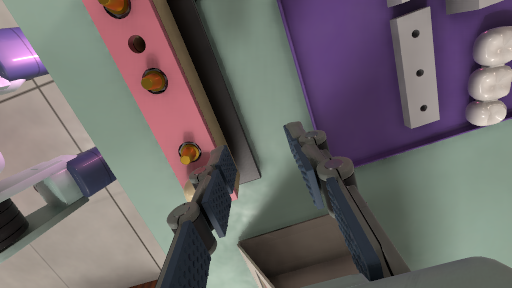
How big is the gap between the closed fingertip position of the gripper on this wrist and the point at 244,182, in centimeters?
14.2

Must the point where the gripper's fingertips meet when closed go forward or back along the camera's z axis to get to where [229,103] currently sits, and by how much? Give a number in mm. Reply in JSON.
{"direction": "forward", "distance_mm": 99}

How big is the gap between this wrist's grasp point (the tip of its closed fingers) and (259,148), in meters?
0.135

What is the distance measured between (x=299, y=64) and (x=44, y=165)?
0.519m

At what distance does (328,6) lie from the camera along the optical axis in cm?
24.6

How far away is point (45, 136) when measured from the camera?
1.186m

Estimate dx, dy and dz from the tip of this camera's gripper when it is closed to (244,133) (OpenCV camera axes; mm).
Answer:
(-16, -24, 113)

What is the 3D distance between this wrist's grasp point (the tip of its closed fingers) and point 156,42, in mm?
128

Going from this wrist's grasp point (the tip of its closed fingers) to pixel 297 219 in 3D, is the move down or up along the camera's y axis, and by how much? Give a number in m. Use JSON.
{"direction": "down", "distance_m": 0.095}

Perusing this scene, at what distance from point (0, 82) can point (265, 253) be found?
524mm

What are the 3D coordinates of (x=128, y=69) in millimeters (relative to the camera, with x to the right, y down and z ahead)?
(-107, -62, 205)

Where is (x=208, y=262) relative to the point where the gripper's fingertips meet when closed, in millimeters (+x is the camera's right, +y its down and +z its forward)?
(-25, 44, -56)

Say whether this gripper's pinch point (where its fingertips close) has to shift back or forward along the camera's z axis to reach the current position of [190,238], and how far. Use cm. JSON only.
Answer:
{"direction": "back", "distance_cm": 6.6}

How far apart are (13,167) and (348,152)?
1647 millimetres

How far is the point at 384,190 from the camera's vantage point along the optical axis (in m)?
0.330

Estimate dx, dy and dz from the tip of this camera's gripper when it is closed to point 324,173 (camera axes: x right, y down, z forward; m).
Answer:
(0.027, 0.001, -0.064)

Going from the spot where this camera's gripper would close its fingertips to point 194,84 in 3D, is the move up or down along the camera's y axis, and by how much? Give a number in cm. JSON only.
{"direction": "up", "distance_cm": 6.8}

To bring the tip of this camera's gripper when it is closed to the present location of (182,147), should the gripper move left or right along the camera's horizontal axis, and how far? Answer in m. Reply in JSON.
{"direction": "left", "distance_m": 0.072}

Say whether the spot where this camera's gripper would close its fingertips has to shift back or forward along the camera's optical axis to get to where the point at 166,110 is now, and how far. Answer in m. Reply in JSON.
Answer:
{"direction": "forward", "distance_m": 0.048}

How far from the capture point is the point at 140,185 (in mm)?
322
